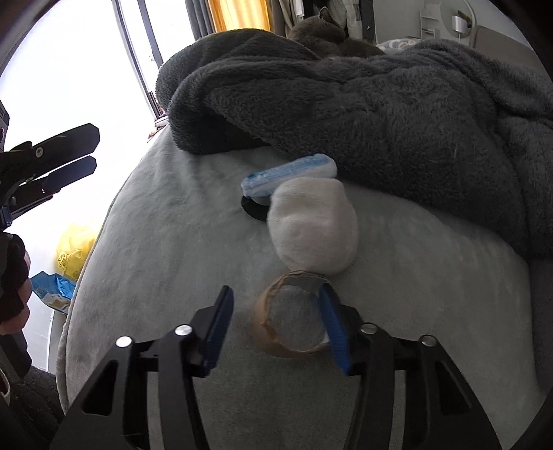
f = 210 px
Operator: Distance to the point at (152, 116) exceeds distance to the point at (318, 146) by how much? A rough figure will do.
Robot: Behind the point at (318, 146), at a greater camera distance, sits the point at (152, 116), by 154 centimetres.
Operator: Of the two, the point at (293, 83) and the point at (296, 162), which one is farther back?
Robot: Between the point at (296, 162) and the point at (293, 83), the one that lies farther from the camera is the point at (293, 83).
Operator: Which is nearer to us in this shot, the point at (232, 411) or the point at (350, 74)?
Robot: Of the point at (350, 74) and the point at (232, 411), the one nearer the lens is the point at (232, 411).
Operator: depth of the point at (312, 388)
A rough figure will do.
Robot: The distance between the camera and the point at (312, 388) comes out to 9 centimetres.
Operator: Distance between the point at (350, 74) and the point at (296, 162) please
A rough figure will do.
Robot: As the crow flies, the point at (350, 74) to the point at (296, 162) is 16 centimetres.
